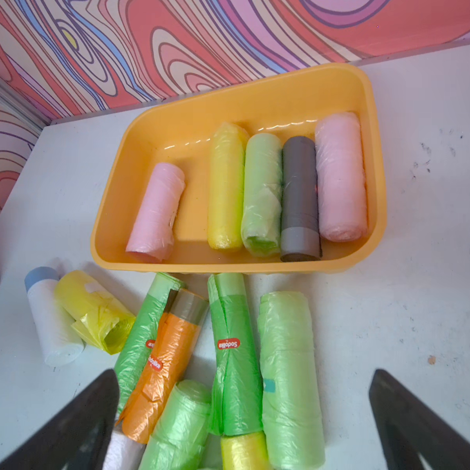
Question: The arm sets a ruler down so it separates the green roll near (293, 429) from the pink roll near (152, 239). Which side of the ruler is the green roll near (293, 429) on in the image, left or right?
Answer: right

Question: Compared with the yellow plastic trash-bag roll near (103, 317), does the green roll near (293, 429) have more room between it and the photo's top edge?
Answer: yes

Question: Which way should the camera pan to bring the yellow plastic trash-bag roll near (103, 317) to the middle of the frame: right or left?
Answer: left

Question: If this image had been mistakenly mirrored left-to-right, on which side of the yellow plastic trash-bag roll near (103, 317) would the green roll near (293, 429) appear, left or right?
Answer: left

